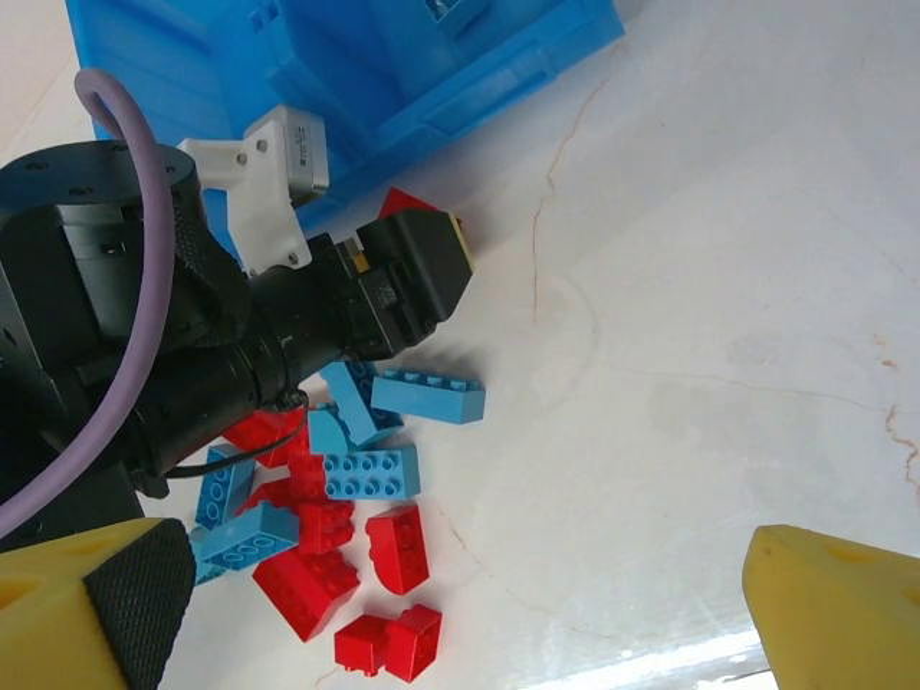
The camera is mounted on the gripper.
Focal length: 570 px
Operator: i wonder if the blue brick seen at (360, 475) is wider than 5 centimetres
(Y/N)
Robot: N.
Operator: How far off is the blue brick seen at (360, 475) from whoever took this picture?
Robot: Approx. 0.369 metres.
